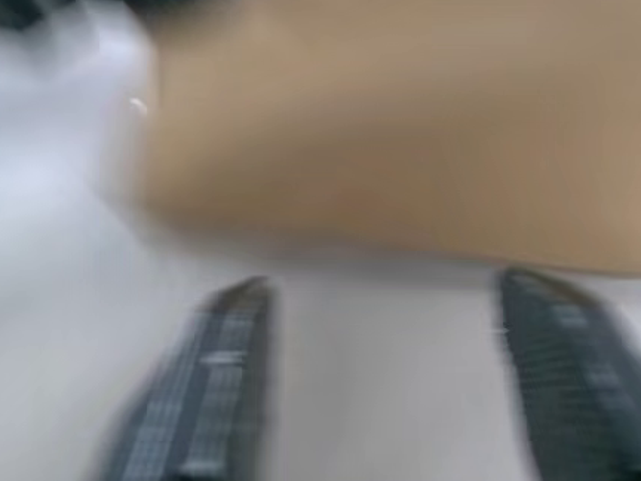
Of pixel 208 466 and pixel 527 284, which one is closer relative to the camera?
pixel 208 466

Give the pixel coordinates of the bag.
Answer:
[456,64]

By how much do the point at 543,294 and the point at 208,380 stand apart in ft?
0.156

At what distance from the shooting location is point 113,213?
235 millimetres

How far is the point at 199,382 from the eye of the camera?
0.221 feet

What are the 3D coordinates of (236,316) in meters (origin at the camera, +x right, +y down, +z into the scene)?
(-0.011, 0.010, 0.078)

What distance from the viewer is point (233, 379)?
6.8 centimetres

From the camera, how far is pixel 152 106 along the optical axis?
0.639 feet

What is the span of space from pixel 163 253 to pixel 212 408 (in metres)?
0.163

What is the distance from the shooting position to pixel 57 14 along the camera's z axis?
0.203 metres

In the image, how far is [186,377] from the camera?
0.068m

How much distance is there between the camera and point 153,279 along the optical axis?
21.1 cm

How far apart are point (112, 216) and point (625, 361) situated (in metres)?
0.205

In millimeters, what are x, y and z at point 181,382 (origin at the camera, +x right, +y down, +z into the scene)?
(-16, 16, 67)

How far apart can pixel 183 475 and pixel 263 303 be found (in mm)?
29

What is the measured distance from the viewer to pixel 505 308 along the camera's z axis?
93 millimetres
